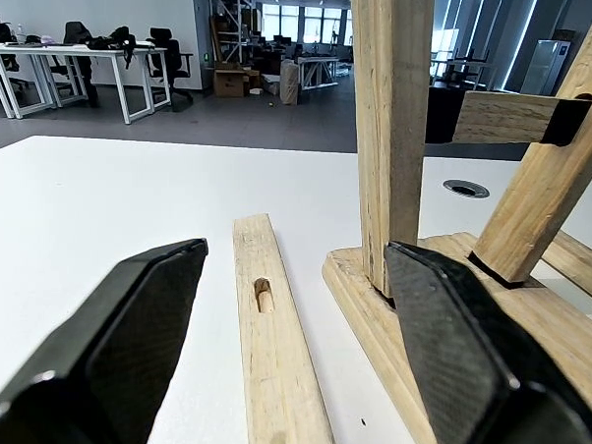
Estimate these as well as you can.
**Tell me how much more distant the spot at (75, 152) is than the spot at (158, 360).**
Approx. 15.8 inches

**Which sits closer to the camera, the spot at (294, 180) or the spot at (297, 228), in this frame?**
The spot at (297, 228)

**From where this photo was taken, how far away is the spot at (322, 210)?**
Approx. 13.6 inches

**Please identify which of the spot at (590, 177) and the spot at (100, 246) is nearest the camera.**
The spot at (590, 177)

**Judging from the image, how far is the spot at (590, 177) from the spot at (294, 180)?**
Approx. 11.9 inches

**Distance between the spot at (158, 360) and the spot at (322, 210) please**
Approx. 11.3 inches

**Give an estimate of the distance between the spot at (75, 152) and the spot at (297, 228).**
Approx. 15.4 inches

